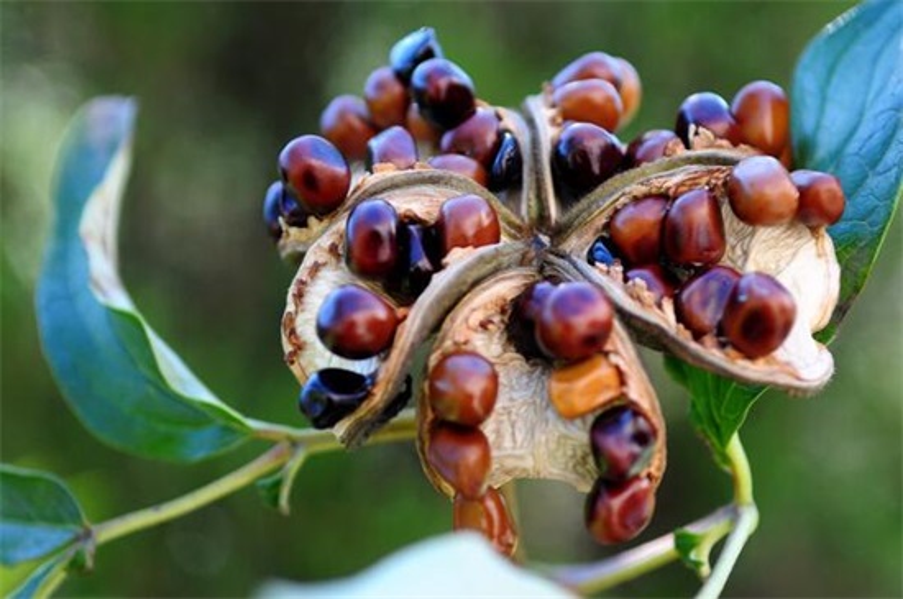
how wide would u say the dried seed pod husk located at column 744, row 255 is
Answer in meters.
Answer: 0.020 meters
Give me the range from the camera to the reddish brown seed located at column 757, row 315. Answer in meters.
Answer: 0.170 meters
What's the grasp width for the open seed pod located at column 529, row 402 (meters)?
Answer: 0.023 meters
